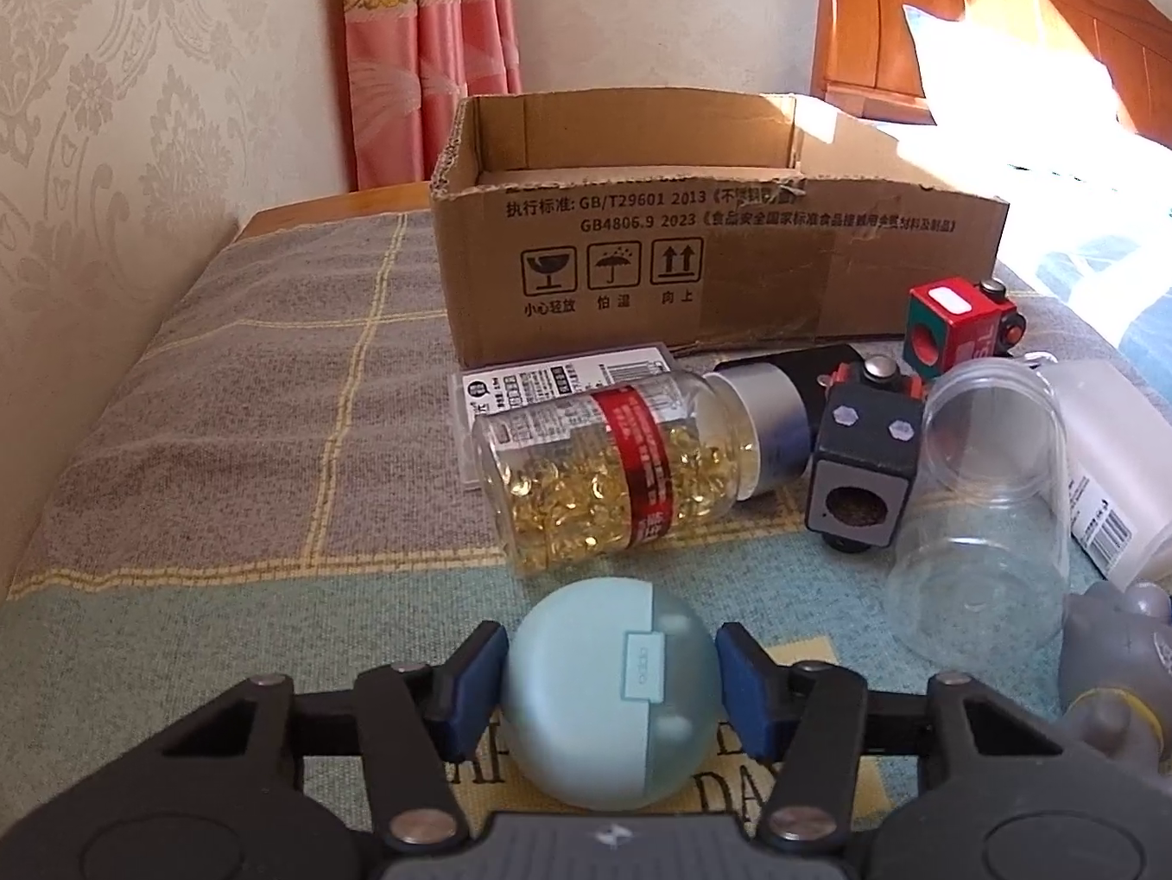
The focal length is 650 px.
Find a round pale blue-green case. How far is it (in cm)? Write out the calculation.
Location: (586, 699)
Edge pixels: (503, 694), (720, 694)
Span in pixels = 720 − 503 = 217 px
Real span ≈ 4.4 cm
Distance = focal length × real span / span in pixels = 650 × 4.4 / 217 = 13.2 cm
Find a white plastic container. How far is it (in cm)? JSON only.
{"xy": [1139, 466], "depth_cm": 16.6}
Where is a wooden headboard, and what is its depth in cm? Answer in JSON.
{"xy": [1053, 16], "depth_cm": 102.5}
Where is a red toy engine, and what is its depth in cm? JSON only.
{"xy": [958, 328], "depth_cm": 21.2}
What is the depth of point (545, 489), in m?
0.162
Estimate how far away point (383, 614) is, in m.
0.174
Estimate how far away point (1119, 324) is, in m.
0.572
